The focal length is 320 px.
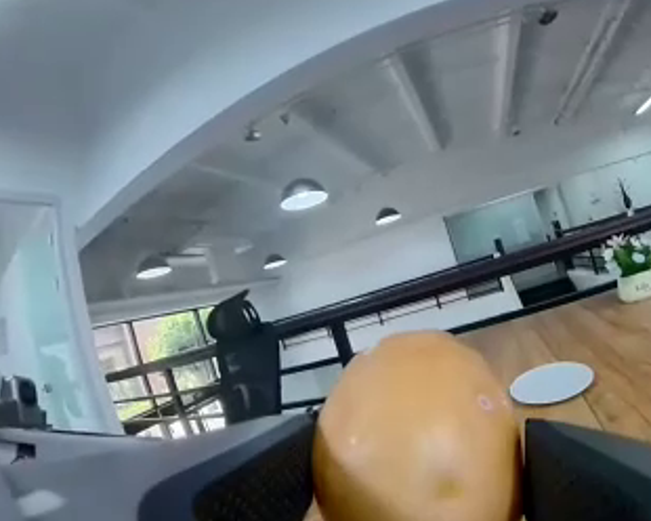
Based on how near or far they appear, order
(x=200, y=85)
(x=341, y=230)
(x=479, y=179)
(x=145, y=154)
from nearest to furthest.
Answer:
(x=200, y=85), (x=145, y=154), (x=479, y=179), (x=341, y=230)

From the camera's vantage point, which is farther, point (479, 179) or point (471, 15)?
point (479, 179)

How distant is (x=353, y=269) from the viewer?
685.9 cm

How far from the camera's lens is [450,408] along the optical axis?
0.08m

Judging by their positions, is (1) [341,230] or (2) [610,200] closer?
(2) [610,200]

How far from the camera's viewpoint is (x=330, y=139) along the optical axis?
5014 mm

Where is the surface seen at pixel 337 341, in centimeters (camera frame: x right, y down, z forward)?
(4.4, 36.5, 142.3)

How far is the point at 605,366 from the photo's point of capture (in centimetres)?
40.2

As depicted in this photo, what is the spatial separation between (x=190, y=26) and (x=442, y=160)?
5.50 m

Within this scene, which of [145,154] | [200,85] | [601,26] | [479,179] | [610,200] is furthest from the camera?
[479,179]

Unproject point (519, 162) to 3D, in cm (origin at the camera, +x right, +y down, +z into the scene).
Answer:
(377.5, -202.2, 535.6)

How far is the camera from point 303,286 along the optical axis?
739.0 centimetres

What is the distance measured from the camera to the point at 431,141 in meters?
5.88

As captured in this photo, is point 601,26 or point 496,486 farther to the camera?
point 601,26

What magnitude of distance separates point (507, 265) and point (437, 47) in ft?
12.07

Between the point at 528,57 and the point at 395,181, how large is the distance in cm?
359.5

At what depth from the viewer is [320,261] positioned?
7.19 m

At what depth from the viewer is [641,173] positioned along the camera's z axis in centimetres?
372.1

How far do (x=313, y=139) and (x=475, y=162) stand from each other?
336.3 centimetres

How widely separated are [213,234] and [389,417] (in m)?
6.74

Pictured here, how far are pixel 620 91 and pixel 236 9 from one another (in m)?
6.06

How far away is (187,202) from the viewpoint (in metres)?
5.87

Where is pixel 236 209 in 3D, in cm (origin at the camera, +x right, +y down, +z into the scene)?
(-181.6, -102.5, 653.7)
